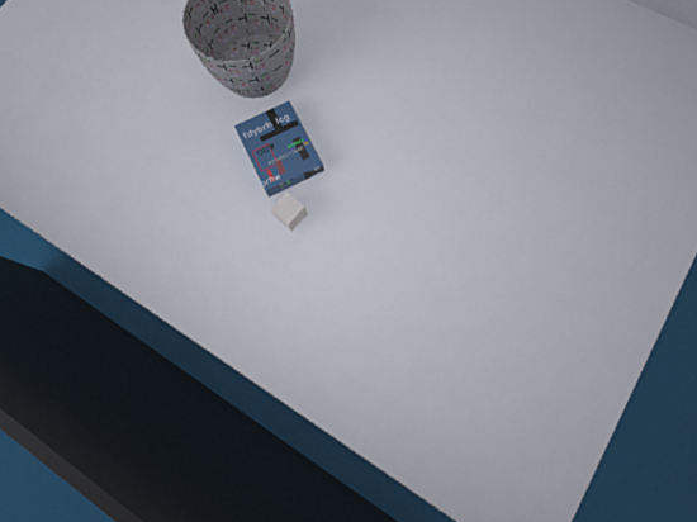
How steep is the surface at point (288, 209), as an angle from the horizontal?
0 degrees
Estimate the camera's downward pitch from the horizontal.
76 degrees
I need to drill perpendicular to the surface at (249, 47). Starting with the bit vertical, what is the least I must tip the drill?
0 degrees
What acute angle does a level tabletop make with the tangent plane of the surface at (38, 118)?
0 degrees
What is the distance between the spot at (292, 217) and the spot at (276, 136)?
19.3 centimeters
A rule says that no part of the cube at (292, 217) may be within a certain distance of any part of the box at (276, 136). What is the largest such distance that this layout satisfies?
2.7 centimeters
